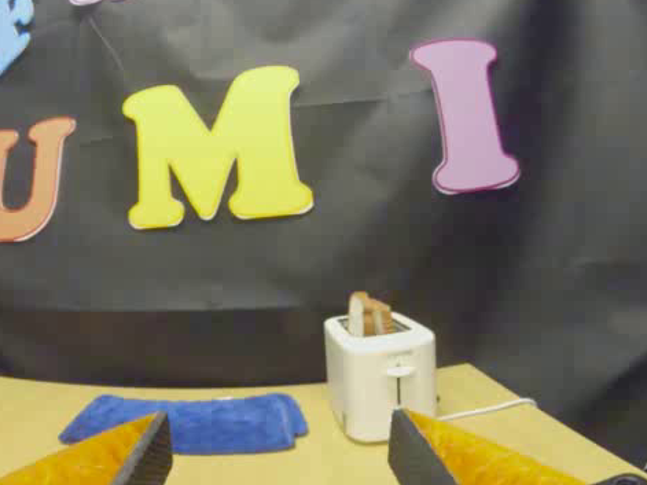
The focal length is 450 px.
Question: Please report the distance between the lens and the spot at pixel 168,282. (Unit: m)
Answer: Roughly 0.766 m.

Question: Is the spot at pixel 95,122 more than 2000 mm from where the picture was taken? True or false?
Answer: false

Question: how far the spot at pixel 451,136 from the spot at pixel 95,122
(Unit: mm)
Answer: 697 mm

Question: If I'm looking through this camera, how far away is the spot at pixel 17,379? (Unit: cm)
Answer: 74.7 cm or so.

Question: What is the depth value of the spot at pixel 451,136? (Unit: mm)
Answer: It's roughly 694 mm from the lens.

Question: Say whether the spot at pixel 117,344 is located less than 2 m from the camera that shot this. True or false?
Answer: true

